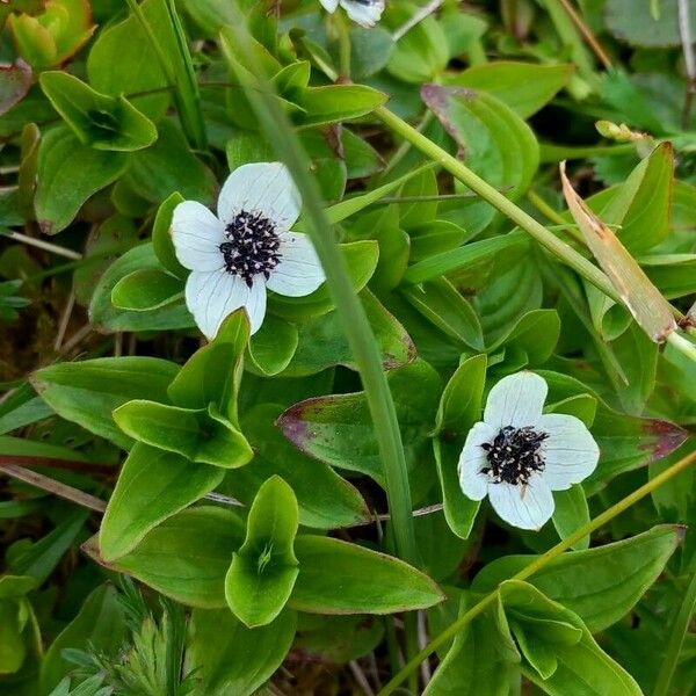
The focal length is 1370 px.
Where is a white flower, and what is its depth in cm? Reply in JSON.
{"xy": [244, 246], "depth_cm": 16.2}
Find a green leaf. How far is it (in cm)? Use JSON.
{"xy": [595, 575], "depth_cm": 16.4}
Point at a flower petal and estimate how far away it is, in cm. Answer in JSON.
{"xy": [261, 194], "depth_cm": 16.2}
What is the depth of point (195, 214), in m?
0.157
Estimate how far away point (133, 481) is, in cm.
15.3
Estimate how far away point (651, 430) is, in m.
0.168
